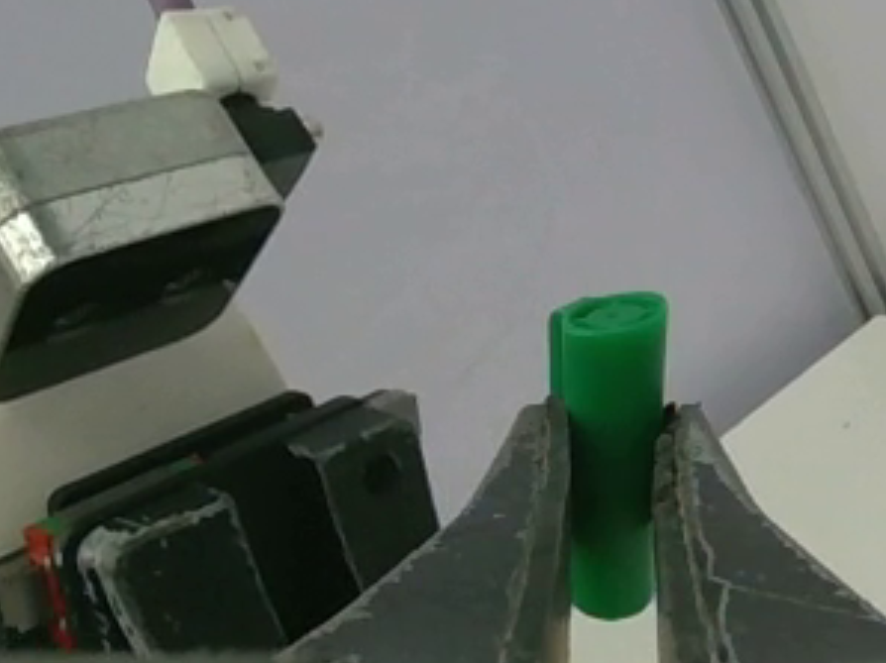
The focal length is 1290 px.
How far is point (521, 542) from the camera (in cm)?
10.0
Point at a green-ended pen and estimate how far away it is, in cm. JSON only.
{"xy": [605, 331], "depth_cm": 13.5}
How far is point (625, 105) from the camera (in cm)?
92.4
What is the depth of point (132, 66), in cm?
76.4
